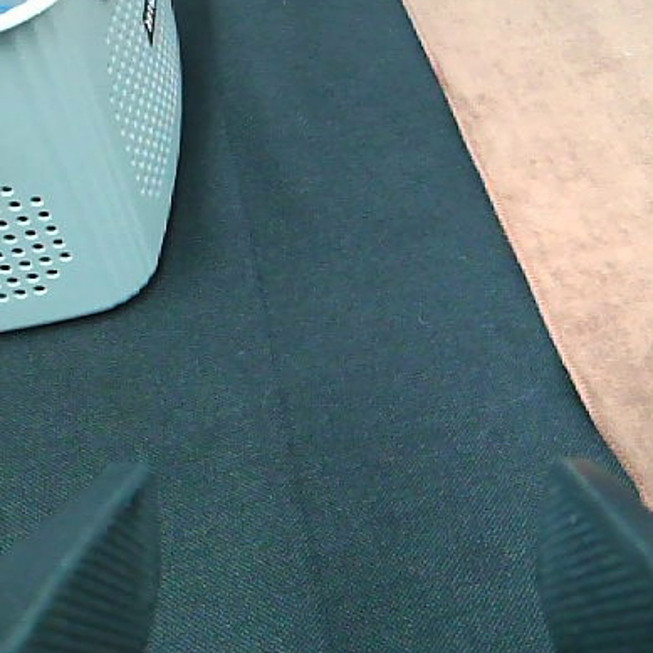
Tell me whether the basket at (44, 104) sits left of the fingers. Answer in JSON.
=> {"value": true}
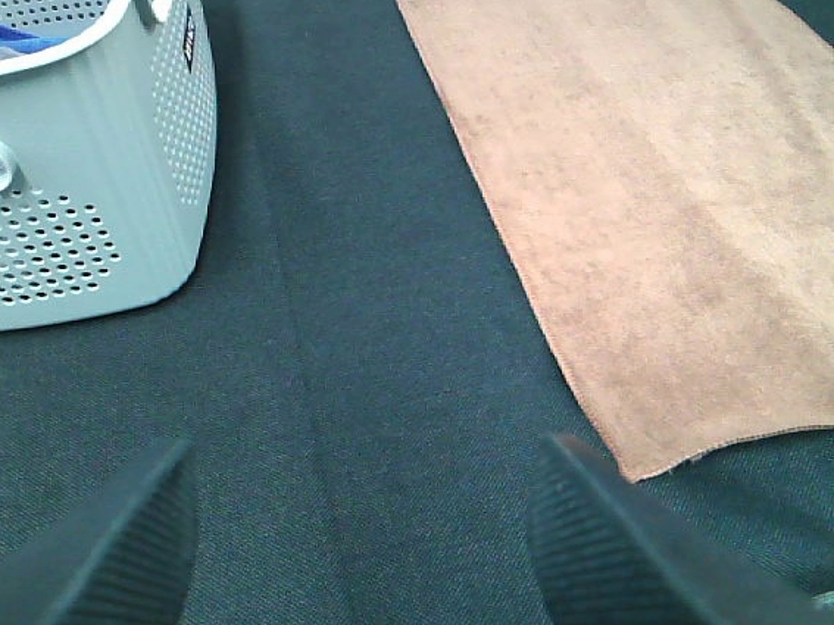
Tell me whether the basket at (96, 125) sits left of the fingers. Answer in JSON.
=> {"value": true}
